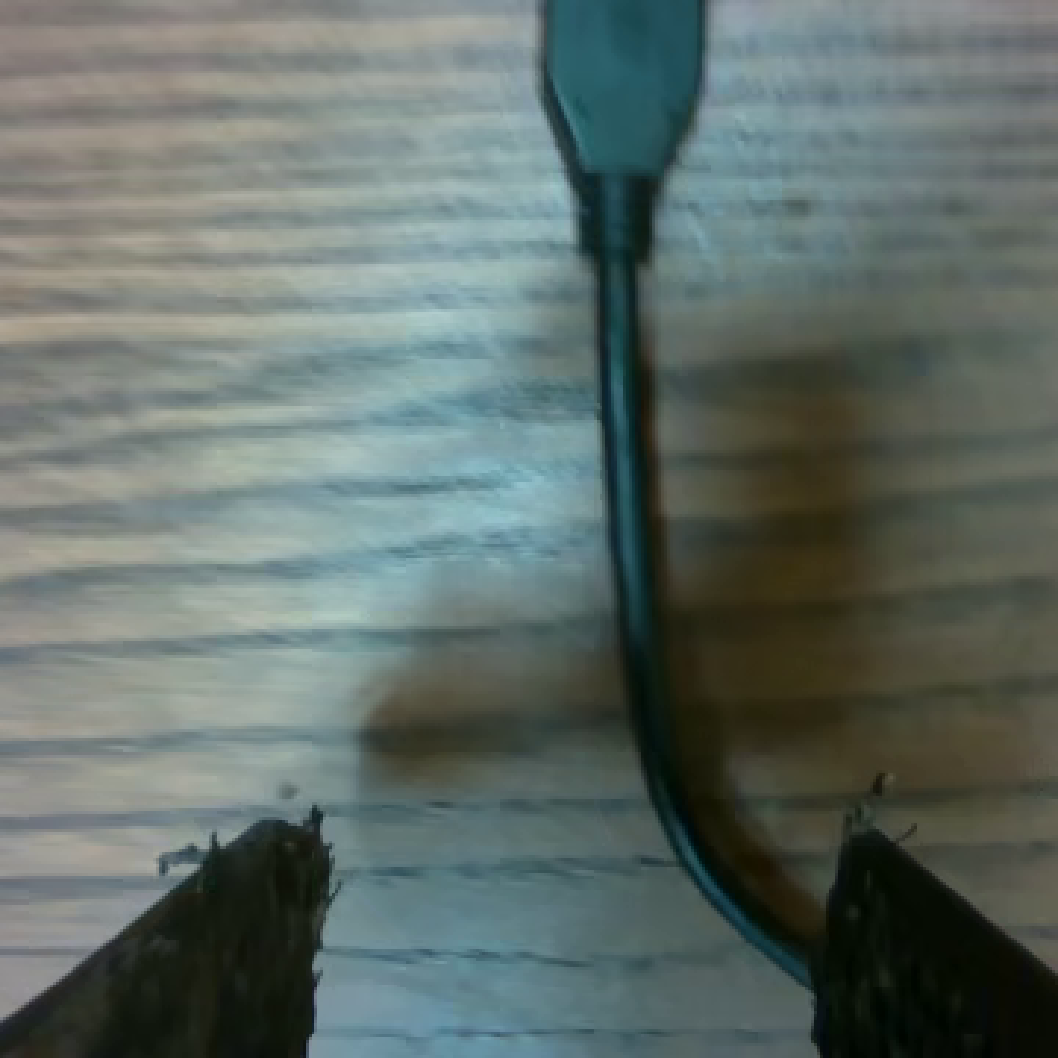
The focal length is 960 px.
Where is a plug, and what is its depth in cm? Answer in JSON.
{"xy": [615, 163], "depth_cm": 9.8}
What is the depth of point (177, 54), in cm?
10.4
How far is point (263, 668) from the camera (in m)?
0.11
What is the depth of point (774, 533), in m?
0.11
